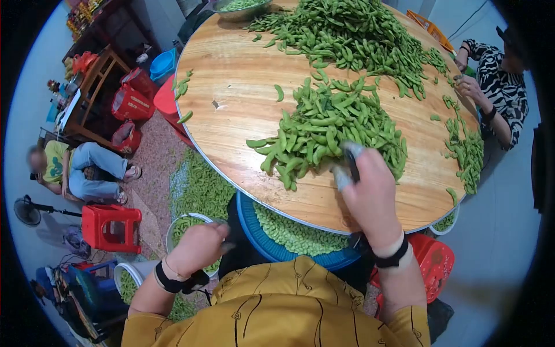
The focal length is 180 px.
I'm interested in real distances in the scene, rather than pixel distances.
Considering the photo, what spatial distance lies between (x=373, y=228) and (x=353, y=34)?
0.462 meters

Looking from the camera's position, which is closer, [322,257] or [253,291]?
[253,291]

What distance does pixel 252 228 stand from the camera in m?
0.465

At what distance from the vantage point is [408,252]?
0.190 meters

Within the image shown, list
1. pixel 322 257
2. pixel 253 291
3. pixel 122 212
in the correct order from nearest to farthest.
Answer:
pixel 253 291 < pixel 322 257 < pixel 122 212

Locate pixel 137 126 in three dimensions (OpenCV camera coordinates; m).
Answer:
(-1.360, -0.413, 1.335)

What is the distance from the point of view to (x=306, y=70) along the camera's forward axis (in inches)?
14.98

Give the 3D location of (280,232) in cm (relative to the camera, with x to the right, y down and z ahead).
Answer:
(1.6, 18.7, 50.2)

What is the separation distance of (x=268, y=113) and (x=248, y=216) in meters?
0.278

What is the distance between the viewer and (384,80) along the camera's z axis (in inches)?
14.21

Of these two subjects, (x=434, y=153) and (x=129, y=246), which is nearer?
(x=434, y=153)

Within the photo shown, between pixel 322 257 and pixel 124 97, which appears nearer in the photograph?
pixel 322 257

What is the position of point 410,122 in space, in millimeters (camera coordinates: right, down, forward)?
(325, -110, 324)

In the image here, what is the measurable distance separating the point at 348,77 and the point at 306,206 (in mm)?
321

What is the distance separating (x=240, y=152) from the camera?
34.2cm

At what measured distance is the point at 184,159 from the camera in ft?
3.976

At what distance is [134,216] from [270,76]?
145.4 centimetres

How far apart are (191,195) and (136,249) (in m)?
0.767

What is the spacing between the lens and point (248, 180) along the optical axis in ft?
1.072

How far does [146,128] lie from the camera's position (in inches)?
52.92

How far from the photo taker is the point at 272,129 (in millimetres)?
348

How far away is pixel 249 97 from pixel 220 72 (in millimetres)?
135

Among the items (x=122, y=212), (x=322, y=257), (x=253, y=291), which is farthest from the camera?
(x=122, y=212)
